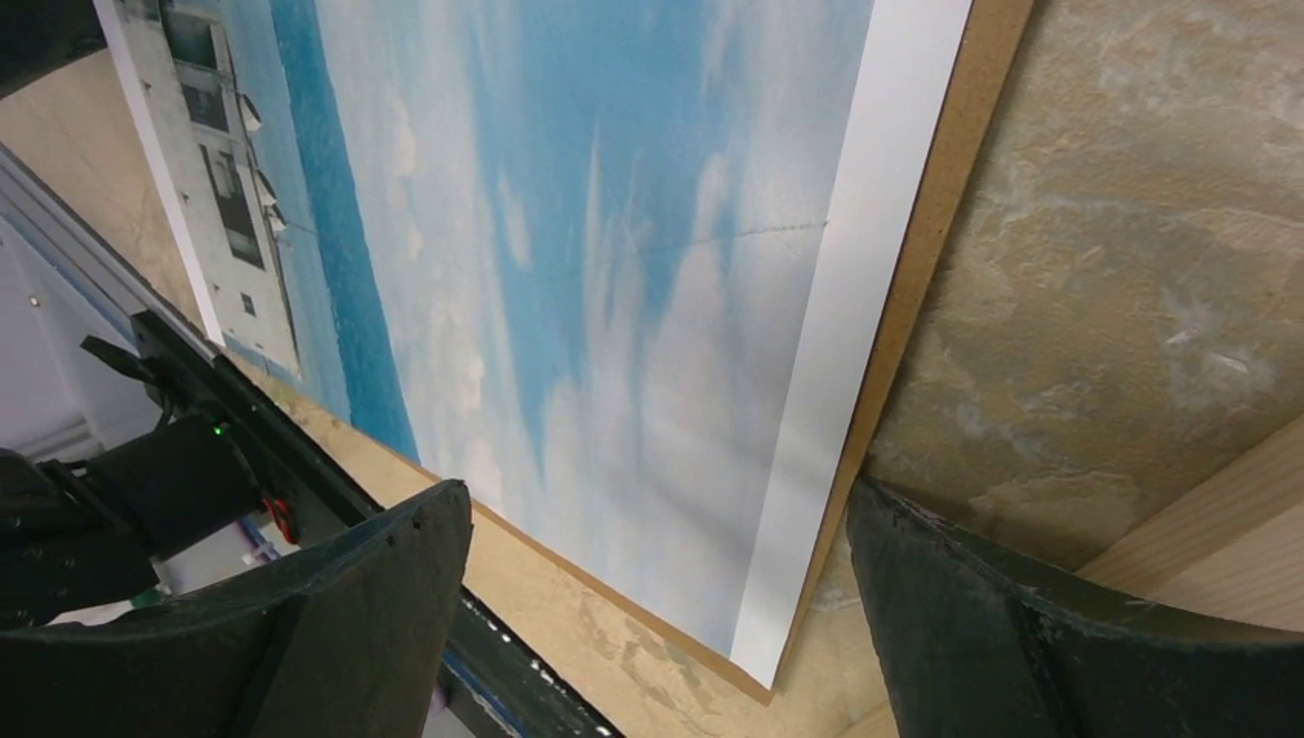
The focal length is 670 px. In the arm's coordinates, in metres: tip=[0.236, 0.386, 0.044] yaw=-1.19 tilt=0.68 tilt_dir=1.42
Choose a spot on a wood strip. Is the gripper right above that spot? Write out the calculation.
Wood strip: pixel (952, 165)
Spot straight below the gripper: (712, 446)
Offset right in the image ~ 0.043 m
Offset up in the image ~ 0.073 m
Image right, in the arm's axes = (cos(yaw), sin(yaw)) = (cos(-1.19), sin(-1.19)) = (0.372, -0.928)
Image up, in the arm's axes = (-sin(yaw), cos(yaw)) = (0.928, 0.372)
Move = offset right * image right + offset up * image up = 0.043 * (0.372, -0.928) + 0.073 * (0.928, 0.372) = (0.084, -0.013) m
Target = tip + move = (0.236, 0.386) + (0.084, -0.013) = (0.320, 0.373) m
Distance to move = sqrt(0.084**2 + (-0.013)**2) = 0.085 m
Lined up (within 0.02 m)? 0.085 >= 0.02, so no
